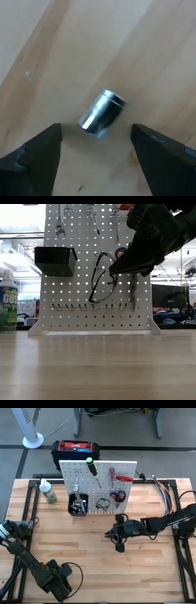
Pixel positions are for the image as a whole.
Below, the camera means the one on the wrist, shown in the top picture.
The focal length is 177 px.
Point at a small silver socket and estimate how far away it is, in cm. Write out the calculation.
Location: (100, 111)
Edge pixels: (88, 132), (116, 95)
Size in the image = sqrt((116 - 88)^2 + (132 - 95)^2) = 46 px
Actual size ≈ 2.7 cm
Distance = focal length * actual size / size in the image = 177 * 2.7 / 46 = 10.4 cm
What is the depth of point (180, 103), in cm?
10.2
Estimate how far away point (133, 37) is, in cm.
9.6
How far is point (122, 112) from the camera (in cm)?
10.4
